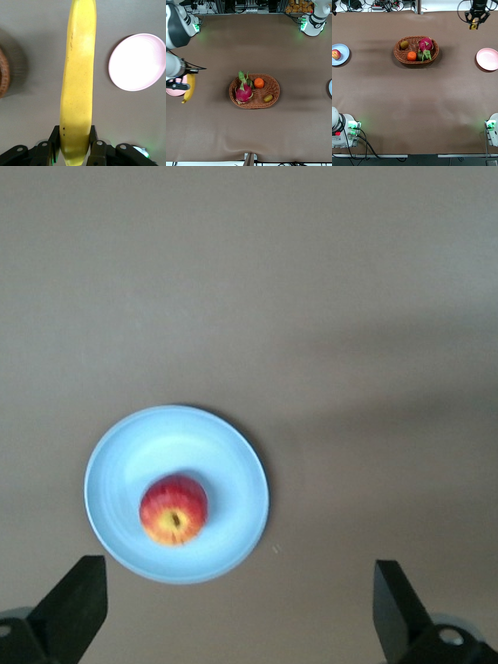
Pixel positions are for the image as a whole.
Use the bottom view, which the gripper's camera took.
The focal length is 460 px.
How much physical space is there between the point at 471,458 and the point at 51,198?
52.6cm

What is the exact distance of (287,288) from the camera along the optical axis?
47.3 cm

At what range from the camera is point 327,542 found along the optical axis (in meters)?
0.520

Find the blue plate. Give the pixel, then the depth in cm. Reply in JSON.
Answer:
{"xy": [230, 467], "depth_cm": 50.2}

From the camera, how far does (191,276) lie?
0.477 m

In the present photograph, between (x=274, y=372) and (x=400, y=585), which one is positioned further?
(x=274, y=372)

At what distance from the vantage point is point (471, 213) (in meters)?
0.450

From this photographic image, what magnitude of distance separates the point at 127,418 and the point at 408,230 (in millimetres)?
351

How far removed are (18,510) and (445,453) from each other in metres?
0.491

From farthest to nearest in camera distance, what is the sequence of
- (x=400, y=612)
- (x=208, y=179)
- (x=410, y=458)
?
(x=410, y=458) > (x=208, y=179) > (x=400, y=612)

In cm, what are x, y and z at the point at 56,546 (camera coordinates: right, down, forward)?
(-22.4, 15.4, 53.9)

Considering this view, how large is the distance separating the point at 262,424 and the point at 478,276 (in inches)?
10.81

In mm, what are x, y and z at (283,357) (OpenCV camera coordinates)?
(37, -61, 486)

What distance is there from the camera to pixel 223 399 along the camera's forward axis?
49.8 centimetres

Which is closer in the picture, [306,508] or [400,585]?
[400,585]

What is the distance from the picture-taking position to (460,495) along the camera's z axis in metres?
0.502

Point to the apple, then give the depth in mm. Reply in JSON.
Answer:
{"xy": [173, 510], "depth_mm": 454}

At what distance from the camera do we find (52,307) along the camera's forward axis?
1.608 feet

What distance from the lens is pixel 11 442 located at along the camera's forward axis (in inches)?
20.45
